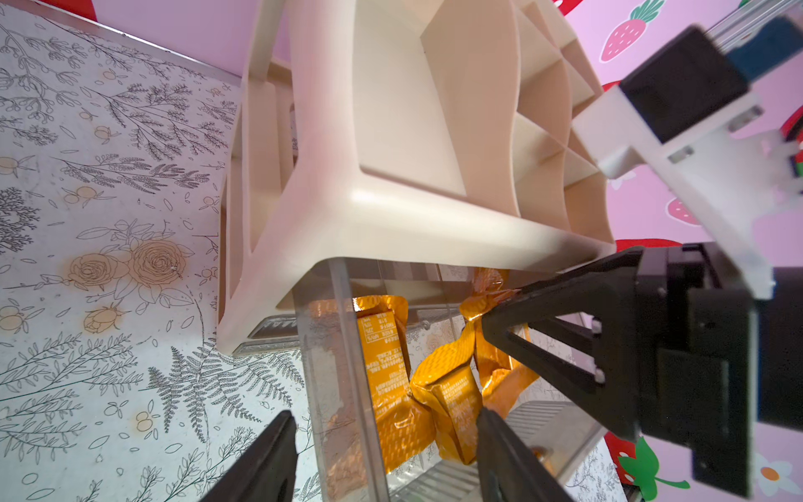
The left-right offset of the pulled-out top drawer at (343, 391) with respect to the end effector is 1.8 centimetres to the left.
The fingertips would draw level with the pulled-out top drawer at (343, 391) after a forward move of 1.0 centimetres.
